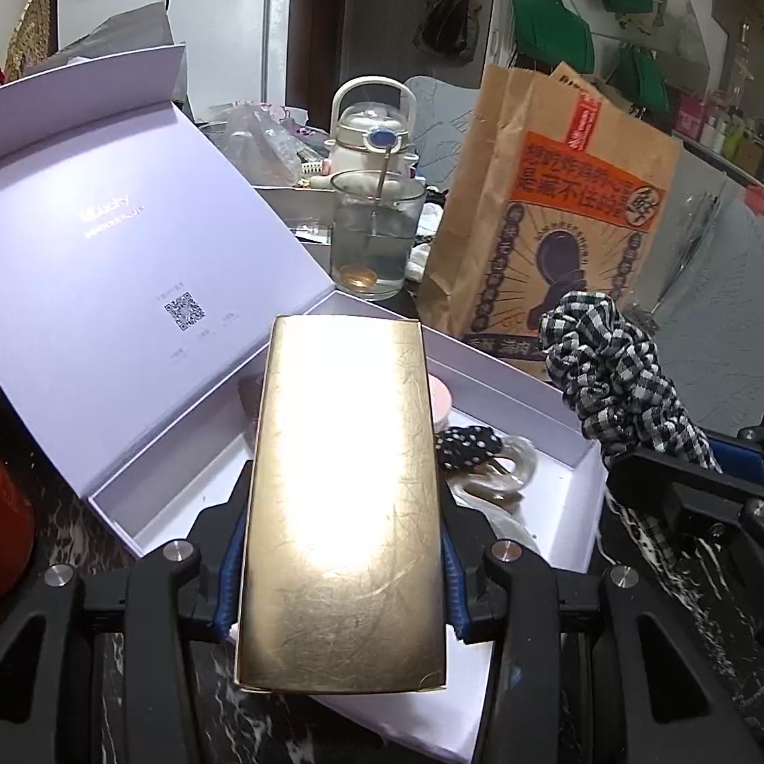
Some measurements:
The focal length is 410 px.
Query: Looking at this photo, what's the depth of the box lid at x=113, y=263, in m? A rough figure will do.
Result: Somewhere near 0.21 metres.
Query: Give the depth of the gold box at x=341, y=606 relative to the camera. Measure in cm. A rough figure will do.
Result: The camera is 8 centimetres from the gold box at x=341, y=606.
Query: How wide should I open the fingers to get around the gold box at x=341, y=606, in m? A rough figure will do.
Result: About 0.04 metres, judging by the image.
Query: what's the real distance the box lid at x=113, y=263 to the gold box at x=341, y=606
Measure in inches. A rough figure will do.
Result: I get 9 inches.
